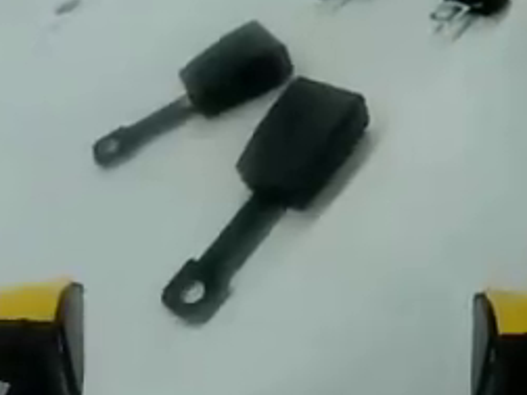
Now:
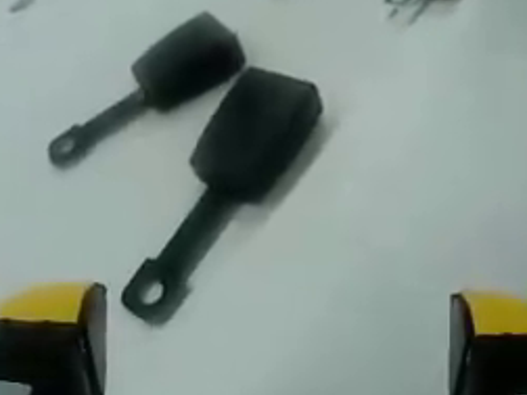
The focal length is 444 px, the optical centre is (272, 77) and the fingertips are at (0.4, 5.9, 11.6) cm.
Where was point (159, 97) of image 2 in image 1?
[206, 102]
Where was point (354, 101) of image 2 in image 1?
[400, 113]
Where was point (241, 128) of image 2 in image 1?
[288, 135]
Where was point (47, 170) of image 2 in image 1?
[90, 170]
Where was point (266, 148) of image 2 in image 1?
[312, 156]
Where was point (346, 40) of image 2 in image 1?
[393, 53]
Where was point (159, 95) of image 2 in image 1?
[206, 100]
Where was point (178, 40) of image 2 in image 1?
[227, 48]
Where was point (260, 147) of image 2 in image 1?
[306, 154]
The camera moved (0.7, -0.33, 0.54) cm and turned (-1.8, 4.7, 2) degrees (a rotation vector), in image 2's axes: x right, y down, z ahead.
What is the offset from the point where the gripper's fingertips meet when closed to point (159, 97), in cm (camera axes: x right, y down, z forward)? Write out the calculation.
Same point in image 1: (206, 102)
Lens distortion: too large to triangulate
Estimated depth ≈ 29.7 cm
Right of the camera ≈ -7.7 cm
Down from the camera ≈ 1.4 cm
From the fingertips = (right, down, depth) − fingertips = (-7.7, 1.4, 29.7) − (0.4, 5.9, 11.6) = (-8.1, -4.5, 18.1) cm
Between the fingers? no
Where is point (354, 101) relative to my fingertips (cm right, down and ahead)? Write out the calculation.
Same point in image 1: (400, 113)
Lens distortion: small
Without the rotation = (400, 113) rotated by (1.8, -4.7, -2) degrees = (362, 95)
Shift in x = 362 − 354 = 8 px, too small to triangulate
Estimated depth ≈ 27.5 cm
Right of the camera = (x − centre x) × depth ÷ focal length = (354 − 272) × 27.5 ÷ 444 = 5.1 cm
Down from the camera = (y − centre y) × depth ÷ focal length = (101 − 77) × 27.5 ÷ 444 = 1.5 cm
From the fingertips = (right, down, depth) − fingertips = (5.1, 1.5, 27.5) − (0.4, 5.9, 11.6) = (4.7, -4.4, 15.9) cm
Between the fingers? no
